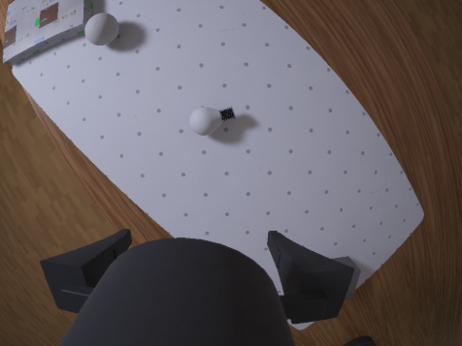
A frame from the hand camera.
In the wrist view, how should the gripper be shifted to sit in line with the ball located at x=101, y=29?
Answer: Left 10.9cm, up 18.0cm
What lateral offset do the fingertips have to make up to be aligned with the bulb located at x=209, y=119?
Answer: Right 0.5cm
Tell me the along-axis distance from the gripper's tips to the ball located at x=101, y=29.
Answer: Roughly 9.4cm
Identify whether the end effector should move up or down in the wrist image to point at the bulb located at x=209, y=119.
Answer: Up
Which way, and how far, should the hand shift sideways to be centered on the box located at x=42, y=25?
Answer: Left 21.2cm
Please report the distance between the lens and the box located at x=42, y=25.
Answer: Roughly 20.0cm
